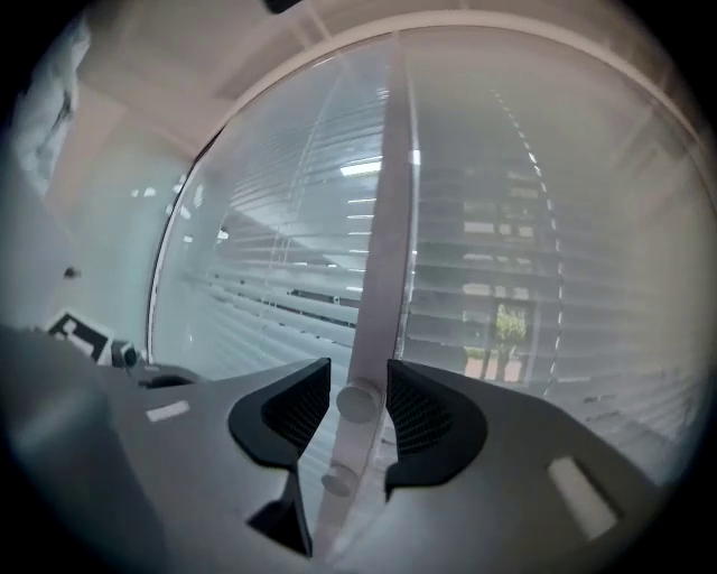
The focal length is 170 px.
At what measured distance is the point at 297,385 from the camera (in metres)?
0.07

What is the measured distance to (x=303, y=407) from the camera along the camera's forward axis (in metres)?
0.07

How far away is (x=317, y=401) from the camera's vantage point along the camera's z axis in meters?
0.08

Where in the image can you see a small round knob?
[356, 400]

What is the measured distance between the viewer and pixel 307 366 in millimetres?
83

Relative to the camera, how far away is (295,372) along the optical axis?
0.243ft

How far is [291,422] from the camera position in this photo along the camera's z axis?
0.06 meters
